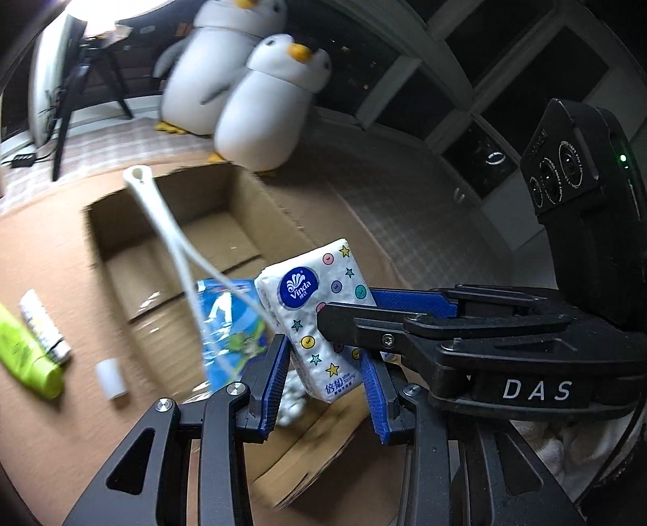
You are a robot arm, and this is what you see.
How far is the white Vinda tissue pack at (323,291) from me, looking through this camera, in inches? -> Around 4.9 in.
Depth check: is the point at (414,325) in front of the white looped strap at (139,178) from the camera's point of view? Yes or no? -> yes
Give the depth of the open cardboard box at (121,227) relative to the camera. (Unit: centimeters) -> Roughly 16.9 cm.
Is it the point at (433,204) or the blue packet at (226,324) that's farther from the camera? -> It would be the point at (433,204).
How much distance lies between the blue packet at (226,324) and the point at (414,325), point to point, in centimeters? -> I'd say 16.4 cm.
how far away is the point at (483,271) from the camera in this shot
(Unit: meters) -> It's roughly 0.651 m from the lens.
